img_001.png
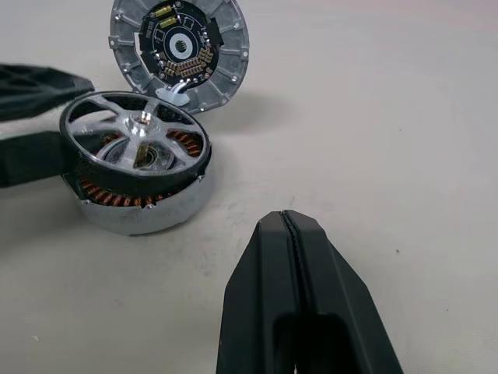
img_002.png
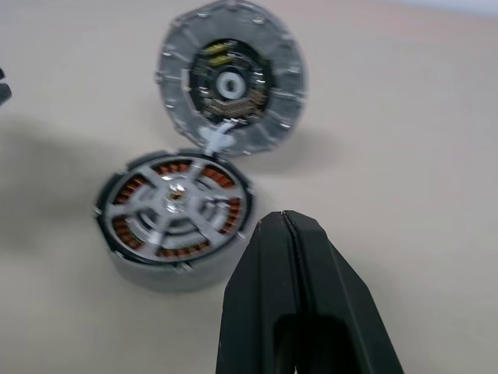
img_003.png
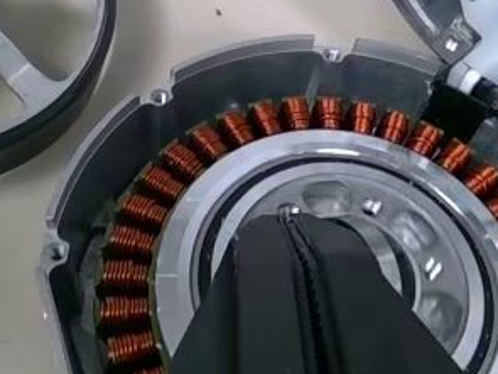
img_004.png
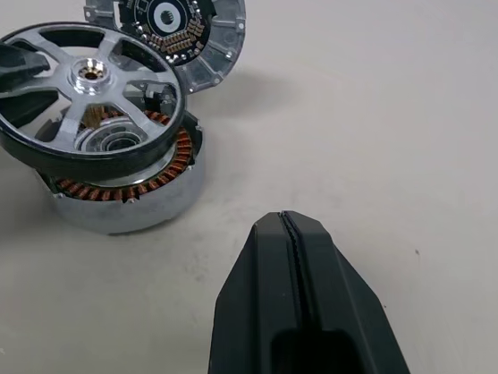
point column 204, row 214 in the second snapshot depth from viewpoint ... 7.3 inches
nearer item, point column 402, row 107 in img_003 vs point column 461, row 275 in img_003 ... Point column 461, row 275 in img_003
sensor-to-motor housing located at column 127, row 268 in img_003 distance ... 4.2 inches
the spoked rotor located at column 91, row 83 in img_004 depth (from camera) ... 6.7 inches
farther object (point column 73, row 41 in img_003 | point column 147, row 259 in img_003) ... Point column 73, row 41 in img_003
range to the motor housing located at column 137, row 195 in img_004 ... 6.9 inches
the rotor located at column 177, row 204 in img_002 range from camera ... 7.5 inches
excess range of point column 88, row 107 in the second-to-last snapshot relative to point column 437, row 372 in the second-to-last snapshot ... 3.4 inches
